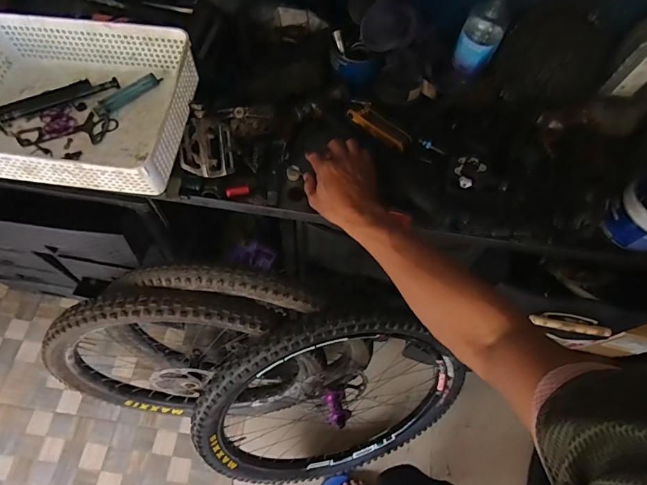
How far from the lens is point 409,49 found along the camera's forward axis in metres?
0.739

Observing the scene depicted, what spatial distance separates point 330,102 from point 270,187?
204 millimetres

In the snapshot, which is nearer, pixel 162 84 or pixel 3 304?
pixel 162 84

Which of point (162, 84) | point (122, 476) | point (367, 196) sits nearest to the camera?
point (367, 196)

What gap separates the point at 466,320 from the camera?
0.440m

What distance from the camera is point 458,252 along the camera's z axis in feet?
2.394

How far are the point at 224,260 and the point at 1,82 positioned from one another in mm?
771

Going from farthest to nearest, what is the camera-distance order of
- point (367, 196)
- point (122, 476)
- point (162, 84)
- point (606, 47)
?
point (122, 476), point (606, 47), point (162, 84), point (367, 196)

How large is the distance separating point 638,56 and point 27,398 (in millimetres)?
1796

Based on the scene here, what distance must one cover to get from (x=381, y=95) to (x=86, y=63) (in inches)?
19.99

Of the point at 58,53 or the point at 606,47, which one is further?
the point at 606,47

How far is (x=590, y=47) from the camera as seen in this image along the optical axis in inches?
29.10

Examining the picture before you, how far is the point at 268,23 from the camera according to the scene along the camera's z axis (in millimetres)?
762

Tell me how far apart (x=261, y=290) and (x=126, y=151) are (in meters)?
0.354

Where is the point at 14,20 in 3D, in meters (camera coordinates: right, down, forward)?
(-0.463, -0.333, 0.608)

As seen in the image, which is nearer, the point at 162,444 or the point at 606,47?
the point at 606,47

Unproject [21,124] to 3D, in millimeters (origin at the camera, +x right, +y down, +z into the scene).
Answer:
(-461, -181, 624)

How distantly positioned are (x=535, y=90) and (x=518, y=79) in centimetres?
3.8

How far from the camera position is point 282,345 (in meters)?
0.818

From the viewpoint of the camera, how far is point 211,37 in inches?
27.96

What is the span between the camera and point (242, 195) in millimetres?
681

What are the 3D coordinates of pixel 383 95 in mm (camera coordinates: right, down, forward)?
(111, -277, 765)

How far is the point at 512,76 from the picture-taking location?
77.3 cm
